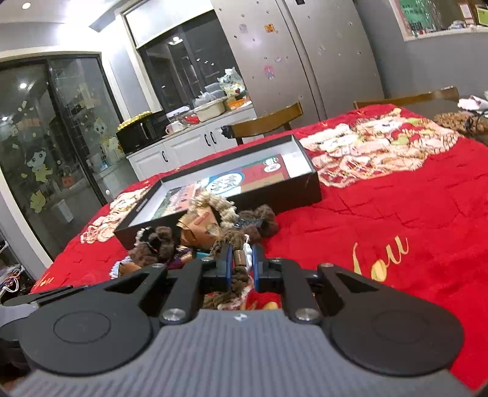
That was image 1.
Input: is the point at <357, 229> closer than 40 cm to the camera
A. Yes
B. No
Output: A. Yes
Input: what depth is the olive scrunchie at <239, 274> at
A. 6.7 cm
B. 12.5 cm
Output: B. 12.5 cm
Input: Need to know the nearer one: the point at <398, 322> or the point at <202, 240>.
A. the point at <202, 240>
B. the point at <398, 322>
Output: B. the point at <398, 322>
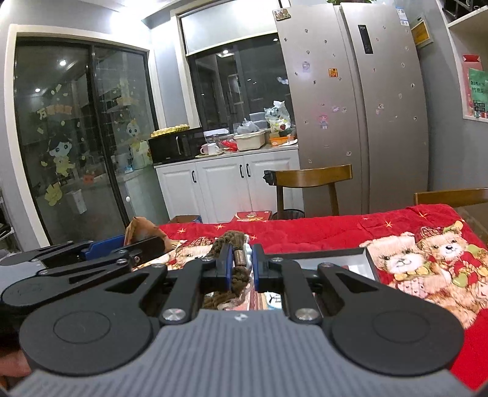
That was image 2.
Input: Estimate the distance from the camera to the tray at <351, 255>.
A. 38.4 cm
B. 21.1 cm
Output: A. 38.4 cm
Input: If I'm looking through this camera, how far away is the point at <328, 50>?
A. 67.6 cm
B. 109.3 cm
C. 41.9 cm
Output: B. 109.3 cm
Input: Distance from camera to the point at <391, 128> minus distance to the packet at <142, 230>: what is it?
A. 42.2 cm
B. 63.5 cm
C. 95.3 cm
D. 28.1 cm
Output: C. 95.3 cm
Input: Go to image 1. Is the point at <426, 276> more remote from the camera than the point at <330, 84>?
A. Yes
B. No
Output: B. No
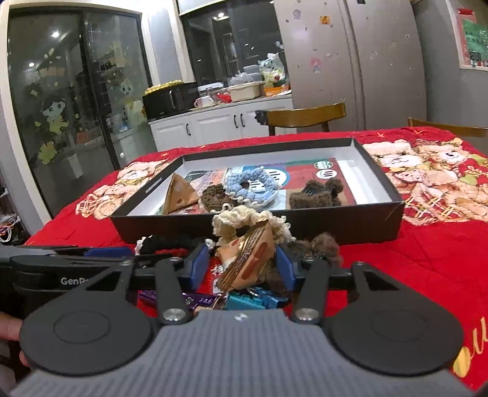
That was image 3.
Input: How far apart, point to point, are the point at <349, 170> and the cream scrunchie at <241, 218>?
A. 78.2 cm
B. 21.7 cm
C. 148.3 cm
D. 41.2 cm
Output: B. 21.7 cm
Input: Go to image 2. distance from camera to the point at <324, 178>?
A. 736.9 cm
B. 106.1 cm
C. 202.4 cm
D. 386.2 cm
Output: B. 106.1 cm
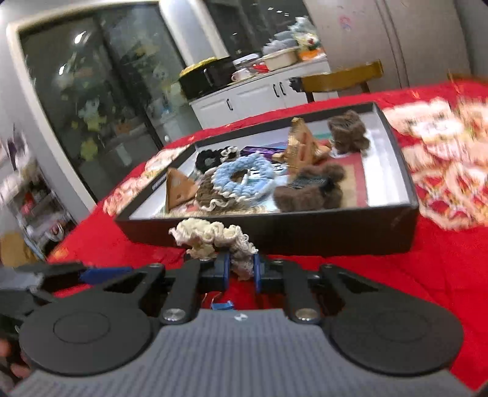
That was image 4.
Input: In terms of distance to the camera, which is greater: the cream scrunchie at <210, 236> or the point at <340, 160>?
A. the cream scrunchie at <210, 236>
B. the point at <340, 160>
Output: B. the point at <340, 160>
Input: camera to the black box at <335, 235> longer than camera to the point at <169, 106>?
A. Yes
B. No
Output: B. No
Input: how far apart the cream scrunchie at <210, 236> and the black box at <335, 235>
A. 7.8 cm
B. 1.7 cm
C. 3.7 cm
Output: A. 7.8 cm
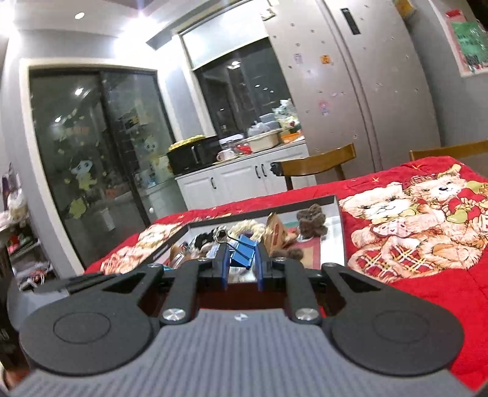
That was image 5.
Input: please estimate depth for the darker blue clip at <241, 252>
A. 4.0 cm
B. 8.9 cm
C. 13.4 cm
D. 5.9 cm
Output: C. 13.4 cm
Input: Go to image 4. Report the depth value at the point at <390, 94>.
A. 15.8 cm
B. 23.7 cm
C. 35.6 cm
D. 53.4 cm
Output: C. 35.6 cm
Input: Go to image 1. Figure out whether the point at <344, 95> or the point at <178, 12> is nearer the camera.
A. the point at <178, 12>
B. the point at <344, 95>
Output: B. the point at <344, 95>
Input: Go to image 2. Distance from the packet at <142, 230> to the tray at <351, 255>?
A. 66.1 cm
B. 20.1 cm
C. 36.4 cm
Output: C. 36.4 cm
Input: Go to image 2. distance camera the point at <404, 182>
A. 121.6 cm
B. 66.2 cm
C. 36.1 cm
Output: A. 121.6 cm
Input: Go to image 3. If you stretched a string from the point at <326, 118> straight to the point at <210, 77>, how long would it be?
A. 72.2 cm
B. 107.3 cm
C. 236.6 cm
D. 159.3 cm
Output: D. 159.3 cm
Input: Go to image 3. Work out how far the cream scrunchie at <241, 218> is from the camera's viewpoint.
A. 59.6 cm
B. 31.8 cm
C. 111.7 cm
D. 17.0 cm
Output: D. 17.0 cm
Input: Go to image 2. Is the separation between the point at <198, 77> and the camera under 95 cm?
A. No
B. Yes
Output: A. No
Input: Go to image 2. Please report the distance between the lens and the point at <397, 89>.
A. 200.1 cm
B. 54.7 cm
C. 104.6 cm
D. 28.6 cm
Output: C. 104.6 cm
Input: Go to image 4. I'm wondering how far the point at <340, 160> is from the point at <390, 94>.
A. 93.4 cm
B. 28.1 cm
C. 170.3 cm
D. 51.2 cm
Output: B. 28.1 cm
